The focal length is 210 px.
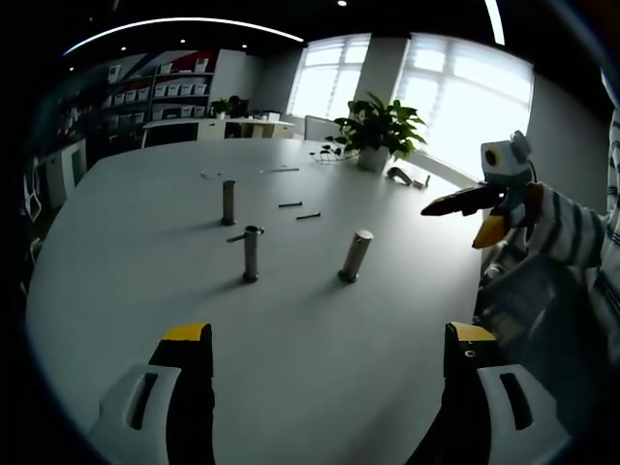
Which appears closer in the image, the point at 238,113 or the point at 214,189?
the point at 214,189

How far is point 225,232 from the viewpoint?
0.893ft

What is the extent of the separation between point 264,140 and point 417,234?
92.7 centimetres

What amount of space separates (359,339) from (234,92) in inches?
227.53

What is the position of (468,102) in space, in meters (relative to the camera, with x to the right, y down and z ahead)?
(1.690, -1.573, 1.561)

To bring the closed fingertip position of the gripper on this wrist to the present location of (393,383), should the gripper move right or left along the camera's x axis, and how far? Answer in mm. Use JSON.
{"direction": "right", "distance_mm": 60}

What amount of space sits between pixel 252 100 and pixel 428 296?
234.12 inches

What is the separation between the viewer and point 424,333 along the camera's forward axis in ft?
0.654

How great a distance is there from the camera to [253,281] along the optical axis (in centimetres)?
21.3

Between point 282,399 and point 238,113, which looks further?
point 238,113

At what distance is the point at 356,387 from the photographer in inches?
5.41

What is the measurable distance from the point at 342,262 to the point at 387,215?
237mm

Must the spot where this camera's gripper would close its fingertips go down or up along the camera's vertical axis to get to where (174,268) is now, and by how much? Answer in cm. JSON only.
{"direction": "up", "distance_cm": 2.0}

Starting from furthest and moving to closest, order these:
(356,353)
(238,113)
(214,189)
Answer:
(238,113)
(214,189)
(356,353)

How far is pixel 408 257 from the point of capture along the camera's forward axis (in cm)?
33.3

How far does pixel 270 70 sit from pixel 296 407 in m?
5.842

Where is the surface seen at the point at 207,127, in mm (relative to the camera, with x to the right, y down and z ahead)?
(-1580, -1473, 2156)

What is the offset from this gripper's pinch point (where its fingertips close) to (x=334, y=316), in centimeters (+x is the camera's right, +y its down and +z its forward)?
(0.7, 2.4, 8.5)

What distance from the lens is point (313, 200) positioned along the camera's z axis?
435 mm

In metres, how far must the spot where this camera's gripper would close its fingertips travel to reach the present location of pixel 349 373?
0.072

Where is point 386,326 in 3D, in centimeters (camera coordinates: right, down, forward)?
(6.7, 9.9, 20.1)

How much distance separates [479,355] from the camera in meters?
0.061

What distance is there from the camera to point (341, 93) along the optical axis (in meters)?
2.827

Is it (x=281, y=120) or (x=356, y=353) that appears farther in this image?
(x=281, y=120)

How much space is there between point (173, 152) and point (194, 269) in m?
0.663

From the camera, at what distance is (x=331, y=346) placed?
17.0 cm

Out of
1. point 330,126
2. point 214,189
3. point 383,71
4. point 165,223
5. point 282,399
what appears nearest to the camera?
point 282,399
